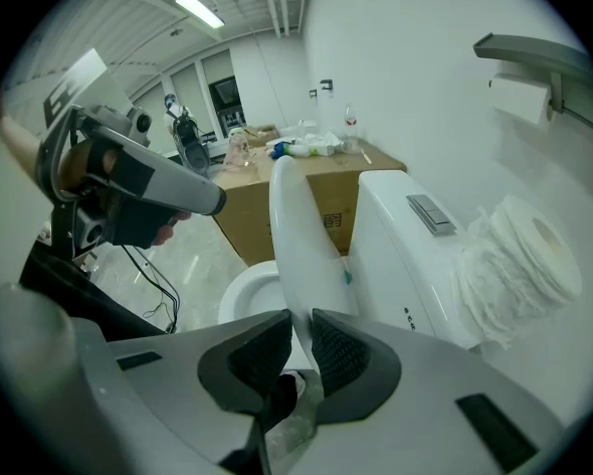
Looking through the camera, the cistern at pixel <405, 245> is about 16.9 cm away.
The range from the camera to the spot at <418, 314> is 13.8 cm.
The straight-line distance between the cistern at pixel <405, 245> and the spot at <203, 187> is 22.0 cm.
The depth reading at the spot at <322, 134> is 72.8 cm.
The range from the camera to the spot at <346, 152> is 64.4 cm.
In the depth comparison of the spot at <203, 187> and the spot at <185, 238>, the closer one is the spot at <203, 187>.
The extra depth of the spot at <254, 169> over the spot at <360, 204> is 30.6 cm.
